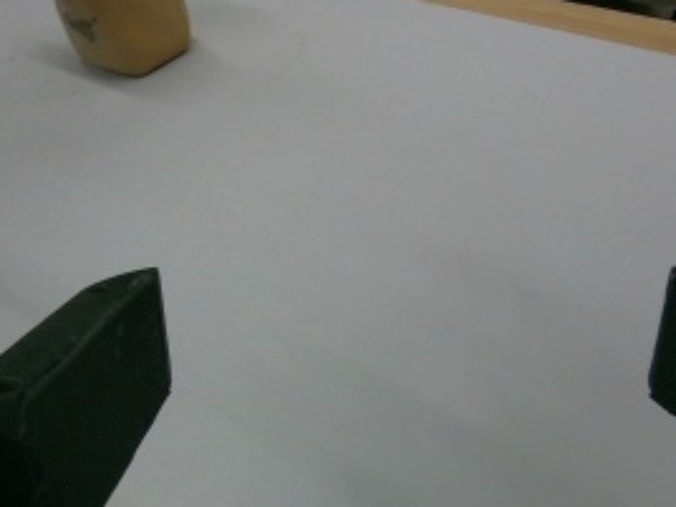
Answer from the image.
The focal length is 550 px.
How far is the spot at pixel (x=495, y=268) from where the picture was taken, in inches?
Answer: about 8.9 inches
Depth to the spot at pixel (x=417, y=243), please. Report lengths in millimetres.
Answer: about 240 millimetres
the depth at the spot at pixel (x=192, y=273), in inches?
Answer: about 9.4 inches
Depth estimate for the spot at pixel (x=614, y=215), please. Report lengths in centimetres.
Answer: about 24.3 centimetres
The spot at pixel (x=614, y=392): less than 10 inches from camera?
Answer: yep
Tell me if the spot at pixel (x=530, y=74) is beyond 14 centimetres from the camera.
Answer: yep
